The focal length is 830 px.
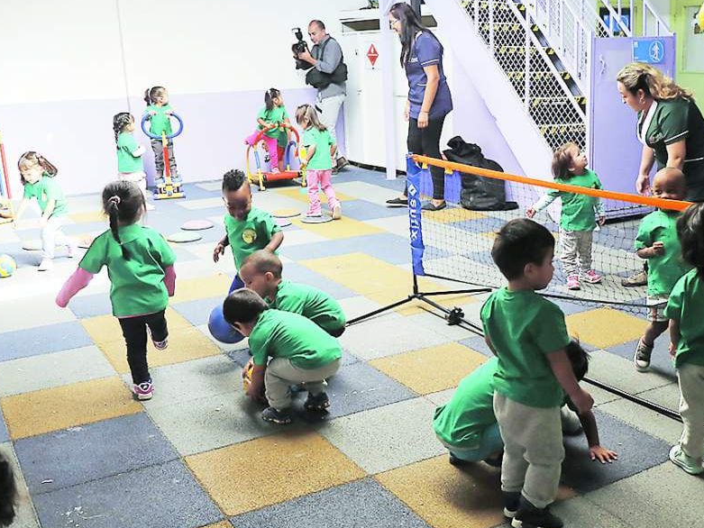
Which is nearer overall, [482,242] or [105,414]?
[105,414]

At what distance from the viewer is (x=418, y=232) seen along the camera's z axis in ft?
21.4

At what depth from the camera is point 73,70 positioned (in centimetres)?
1245

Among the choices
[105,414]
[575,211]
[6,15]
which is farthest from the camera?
[6,15]

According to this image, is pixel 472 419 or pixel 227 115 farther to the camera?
pixel 227 115

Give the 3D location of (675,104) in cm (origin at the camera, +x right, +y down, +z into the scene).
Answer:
(234, -116, 599)

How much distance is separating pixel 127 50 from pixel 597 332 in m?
9.42

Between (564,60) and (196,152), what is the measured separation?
6497 mm

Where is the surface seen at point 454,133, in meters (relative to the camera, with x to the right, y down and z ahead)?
(1.35, -1.71, 10.96)

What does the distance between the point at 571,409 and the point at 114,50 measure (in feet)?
34.5

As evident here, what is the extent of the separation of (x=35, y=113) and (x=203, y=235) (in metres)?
4.48

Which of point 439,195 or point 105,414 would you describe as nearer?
point 105,414

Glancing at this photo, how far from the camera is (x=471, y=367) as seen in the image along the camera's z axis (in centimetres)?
522

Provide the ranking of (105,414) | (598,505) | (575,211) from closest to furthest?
1. (598,505)
2. (105,414)
3. (575,211)

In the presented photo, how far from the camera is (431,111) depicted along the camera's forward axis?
32.5 ft

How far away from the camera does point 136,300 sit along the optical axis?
4.75 m

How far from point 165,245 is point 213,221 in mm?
5485

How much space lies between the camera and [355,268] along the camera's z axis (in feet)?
25.6

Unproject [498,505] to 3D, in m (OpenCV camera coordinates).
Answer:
(0.64, 1.05, 3.63)

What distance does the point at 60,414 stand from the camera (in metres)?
4.83

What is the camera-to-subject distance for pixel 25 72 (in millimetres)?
12183

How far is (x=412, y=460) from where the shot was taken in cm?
407

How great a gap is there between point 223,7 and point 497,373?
1117cm
